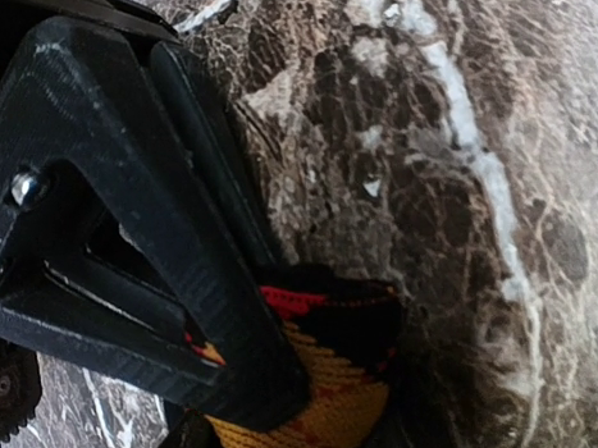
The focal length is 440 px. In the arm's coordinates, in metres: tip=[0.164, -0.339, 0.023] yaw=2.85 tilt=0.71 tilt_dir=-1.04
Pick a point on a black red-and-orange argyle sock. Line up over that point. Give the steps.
Black red-and-orange argyle sock: at (341, 324)
Going straight down, the gripper lands at: (296, 424)
Gap right in the image ≈ 0.015 m
Gap up in the image ≈ 0.027 m
Image right, in the arm's axes = (cos(yaw), sin(yaw)) = (cos(2.85), sin(2.85)) = (-0.958, 0.287)
Image up, in the arm's axes = (-sin(yaw), cos(yaw)) = (-0.287, -0.958)
Move = gap right * image right + gap up * image up = 0.015 * (-0.958, 0.287) + 0.027 * (-0.287, -0.958) = (-0.022, -0.022) m
Goal = tip + move = (0.164, -0.339) + (-0.022, -0.022) = (0.142, -0.361) m
Distance to move = sqrt((-0.022)^2 + (-0.022)^2) = 0.031 m
Lined up before the move (within 0.02 m)? 0.031 >= 0.02, so no
